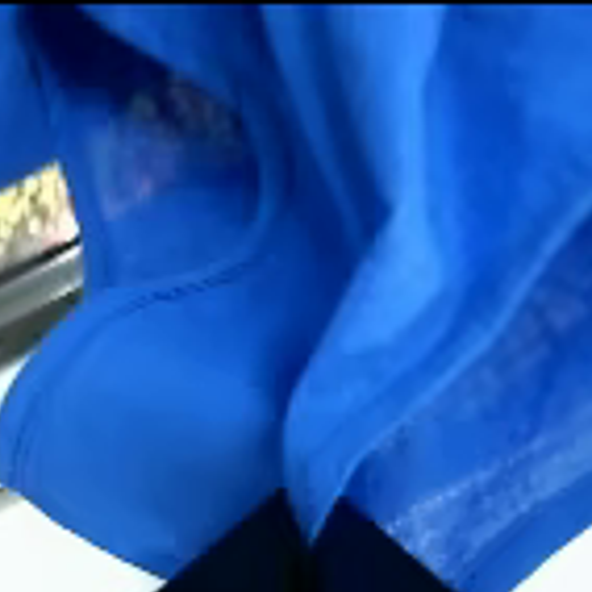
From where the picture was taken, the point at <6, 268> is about 327 mm away.
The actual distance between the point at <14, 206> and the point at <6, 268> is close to 21 mm.
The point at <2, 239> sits 323 mm from the camera.
